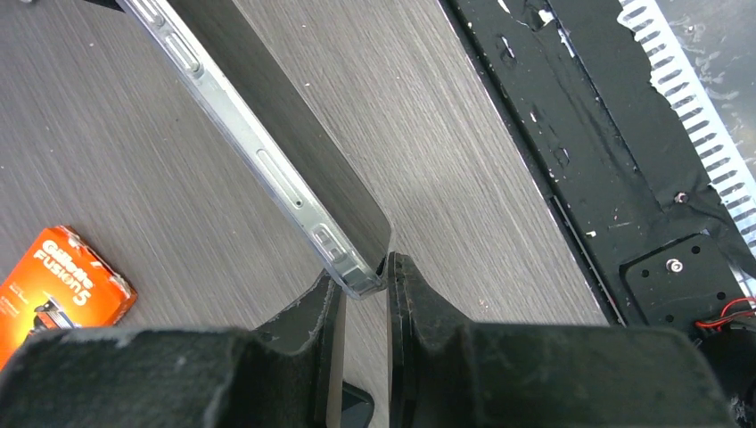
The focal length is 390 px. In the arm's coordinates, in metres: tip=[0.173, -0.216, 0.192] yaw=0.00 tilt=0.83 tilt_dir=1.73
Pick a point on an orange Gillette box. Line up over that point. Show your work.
Orange Gillette box: pixel (64, 292)
Going straight down, the gripper lands at: (408, 225)
Error right in the image ~ -0.316 m
Error up in the image ~ -0.064 m
Image right, in the arm's axes = (cos(yaw), sin(yaw)) = (cos(0.00), sin(0.00)) = (1.000, 0.000)
Image up, in the arm's axes = (-sin(yaw), cos(yaw)) = (0.000, 1.000)
Move = error right * image right + error up * image up = -0.316 * (1.000, 0.000) + (-0.064) * (0.000, 1.000) = (-0.316, -0.064) m
Target = tip + move = (0.173, -0.216) + (-0.316, -0.064) = (-0.143, -0.280) m
Distance to move = sqrt((-0.316)**2 + (-0.064)**2) = 0.322 m
Lined up to begin with (within 0.02 m)? 0.322 >= 0.02, so no
